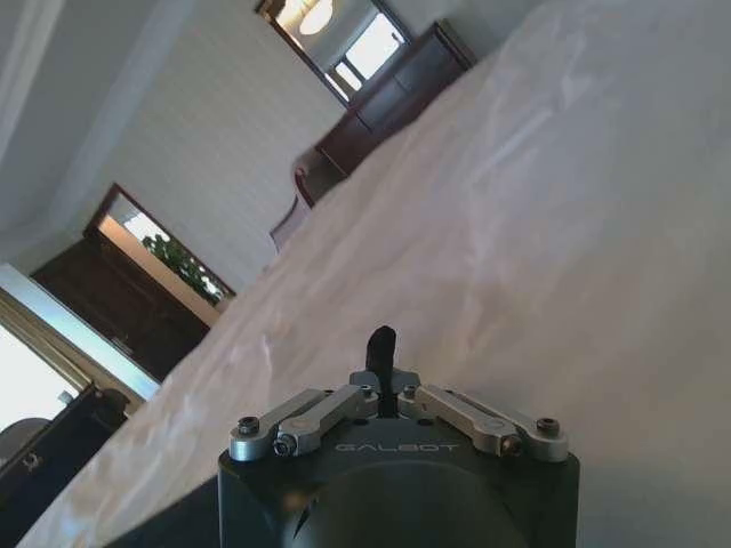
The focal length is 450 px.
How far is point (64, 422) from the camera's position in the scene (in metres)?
2.789

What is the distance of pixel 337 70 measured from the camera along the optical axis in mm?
3339

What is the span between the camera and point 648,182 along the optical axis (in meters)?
0.207

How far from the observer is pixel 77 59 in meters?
3.089

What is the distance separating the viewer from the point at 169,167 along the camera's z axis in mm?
4151

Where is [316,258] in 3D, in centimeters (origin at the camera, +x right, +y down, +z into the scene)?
(-7.3, -3.2, 75.1)

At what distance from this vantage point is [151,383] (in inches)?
178.94

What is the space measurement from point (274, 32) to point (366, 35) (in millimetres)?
701

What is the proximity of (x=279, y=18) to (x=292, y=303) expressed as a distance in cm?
328.4

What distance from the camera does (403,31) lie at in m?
3.080

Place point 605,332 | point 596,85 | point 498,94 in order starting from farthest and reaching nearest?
1. point 498,94
2. point 596,85
3. point 605,332

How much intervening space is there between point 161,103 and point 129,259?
1914 mm

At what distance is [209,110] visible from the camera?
12.343 feet

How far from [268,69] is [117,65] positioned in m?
1.218

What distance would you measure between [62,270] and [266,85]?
9.291ft

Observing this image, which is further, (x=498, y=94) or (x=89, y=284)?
(x=89, y=284)

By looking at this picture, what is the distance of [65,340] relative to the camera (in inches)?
180.90

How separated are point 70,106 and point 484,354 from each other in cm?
419.1

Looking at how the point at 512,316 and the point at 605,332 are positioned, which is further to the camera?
the point at 512,316

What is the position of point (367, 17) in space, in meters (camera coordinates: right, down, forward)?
(0.046, -1.824, 3.110)

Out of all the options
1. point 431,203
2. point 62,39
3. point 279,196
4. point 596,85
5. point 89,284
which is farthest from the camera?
point 89,284

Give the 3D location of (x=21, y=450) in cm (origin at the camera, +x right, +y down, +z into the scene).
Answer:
(-197.8, 100.6, 258.7)

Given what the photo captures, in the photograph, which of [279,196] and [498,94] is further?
[279,196]
